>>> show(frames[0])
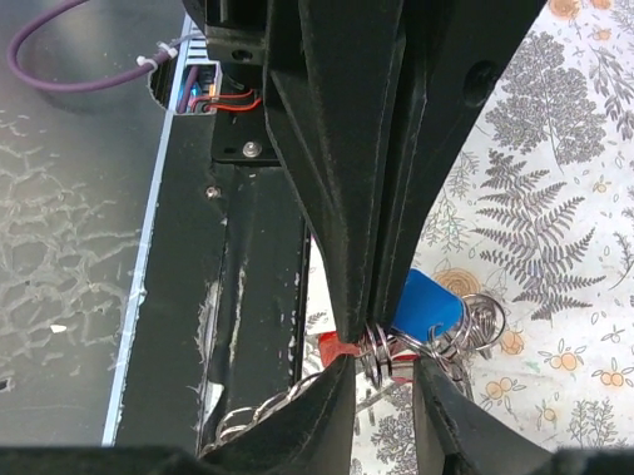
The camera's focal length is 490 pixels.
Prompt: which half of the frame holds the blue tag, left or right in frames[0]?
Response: Right

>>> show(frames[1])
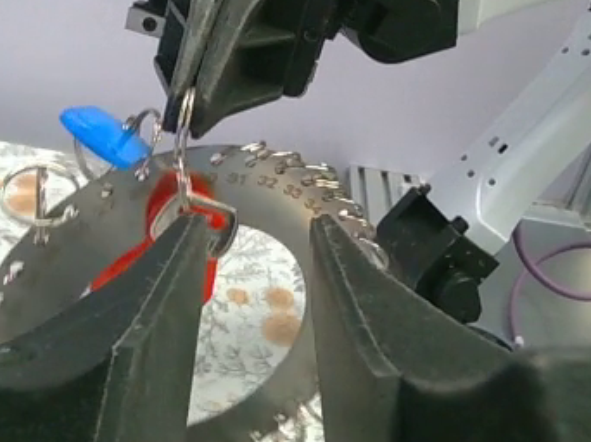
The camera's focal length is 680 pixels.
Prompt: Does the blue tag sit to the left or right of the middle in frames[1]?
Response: Left

